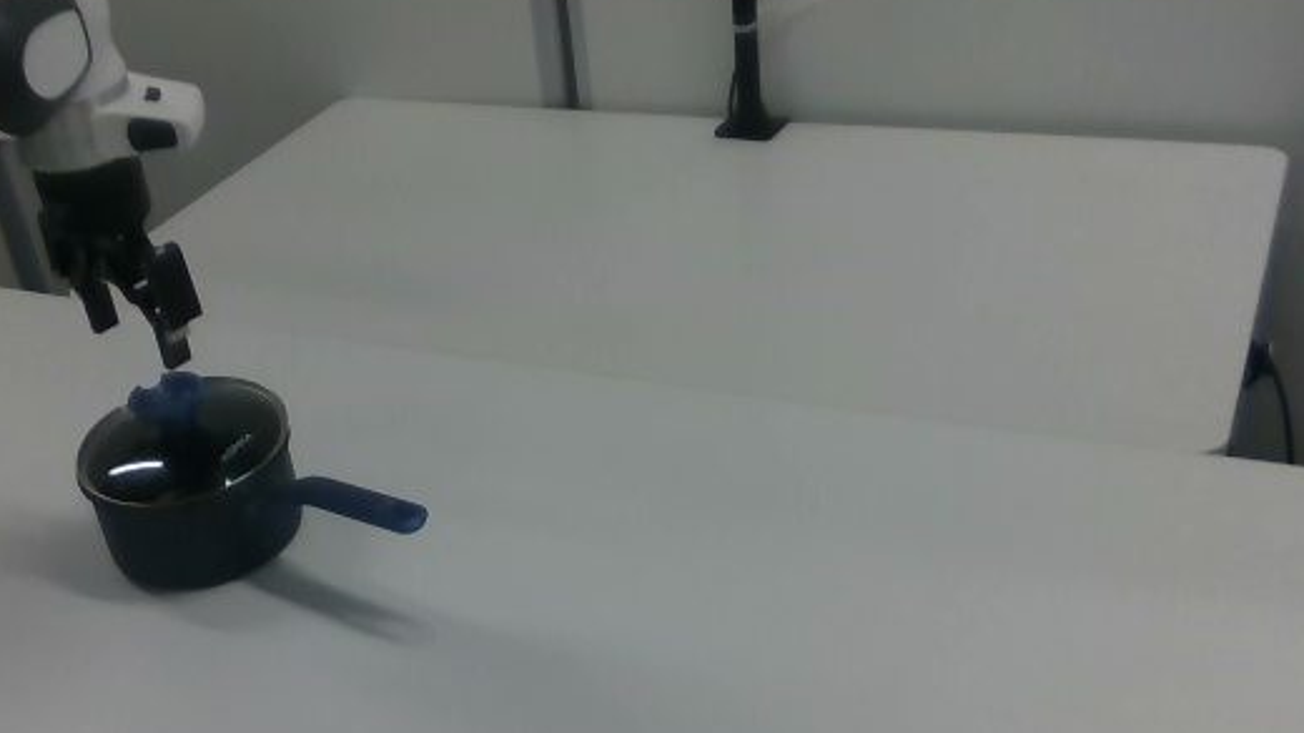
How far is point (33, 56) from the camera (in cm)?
92.2
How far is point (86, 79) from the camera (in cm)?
101.4
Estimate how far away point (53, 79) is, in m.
0.942
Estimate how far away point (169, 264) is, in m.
1.085
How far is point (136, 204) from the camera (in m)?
1.086
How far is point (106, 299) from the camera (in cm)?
119.2
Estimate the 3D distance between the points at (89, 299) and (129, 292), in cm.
8.9
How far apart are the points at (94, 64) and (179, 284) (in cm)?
16.4
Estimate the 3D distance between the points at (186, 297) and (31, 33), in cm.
24.0
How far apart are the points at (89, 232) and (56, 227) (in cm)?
2.7
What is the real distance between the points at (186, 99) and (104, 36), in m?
0.069
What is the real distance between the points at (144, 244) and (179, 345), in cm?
8.0
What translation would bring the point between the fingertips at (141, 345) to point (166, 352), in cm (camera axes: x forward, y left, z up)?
-4.2, -2.9, -0.8
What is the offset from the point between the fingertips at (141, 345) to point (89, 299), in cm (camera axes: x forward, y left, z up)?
0.2, 4.1, 3.5
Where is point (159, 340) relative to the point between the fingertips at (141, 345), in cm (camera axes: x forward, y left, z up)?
-5.0, -2.6, 0.0
